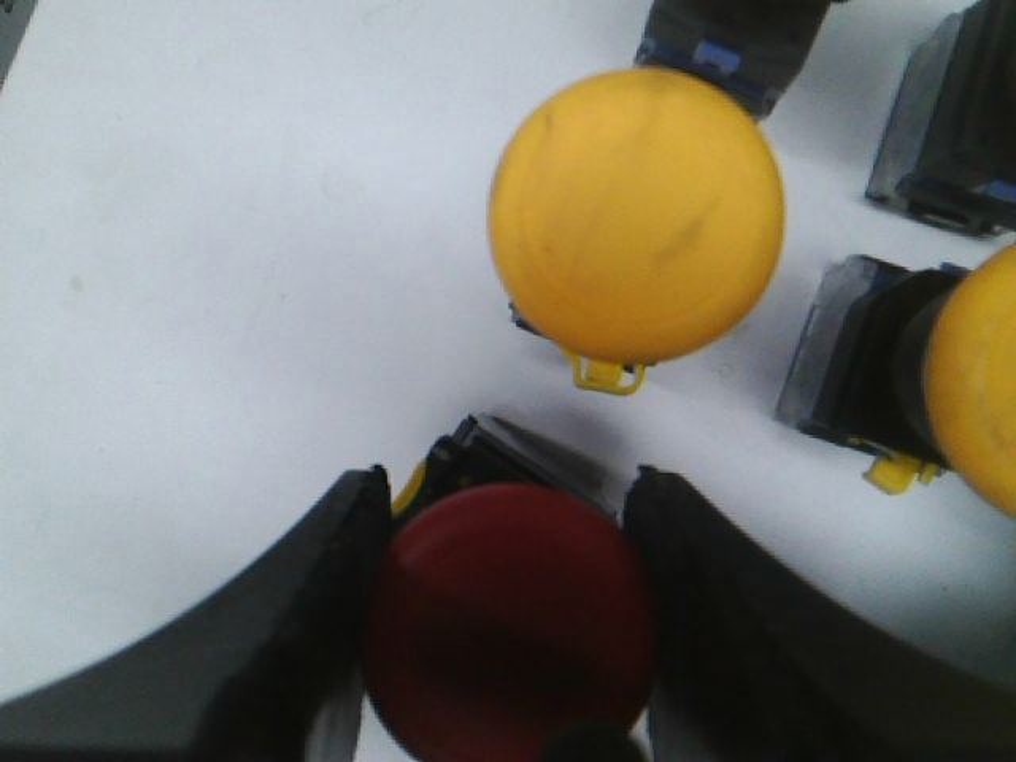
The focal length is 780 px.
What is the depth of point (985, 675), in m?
0.17
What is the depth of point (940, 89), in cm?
14.5
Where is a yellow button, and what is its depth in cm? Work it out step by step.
Pixel: (637, 194)
Edge pixels: (495, 263), (777, 169)
Size in pixels = √((777 - 495)² + (263 - 169)²) = 297 px
Real size ≈ 3.8 cm
Distance = focal length × real size / size in pixels = 780 × 3.8 / 297 = 10.0 cm
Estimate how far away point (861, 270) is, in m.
0.15
